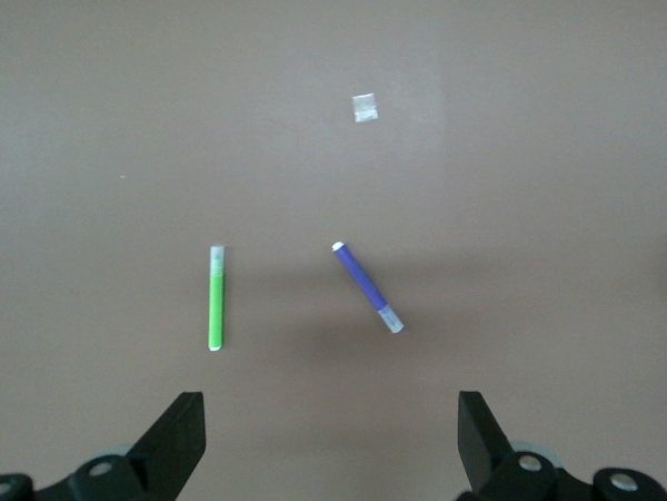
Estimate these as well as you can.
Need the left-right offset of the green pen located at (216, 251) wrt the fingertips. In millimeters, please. Should be 166 millimeters left.
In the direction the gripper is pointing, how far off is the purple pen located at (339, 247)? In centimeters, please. 35.9 centimeters more.
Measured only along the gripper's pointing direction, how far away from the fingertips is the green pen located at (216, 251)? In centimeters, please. Approx. 36.7 centimeters.
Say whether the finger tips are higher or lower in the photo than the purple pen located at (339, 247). The finger tips are lower in the photo.
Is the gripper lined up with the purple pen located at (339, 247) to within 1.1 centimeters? No
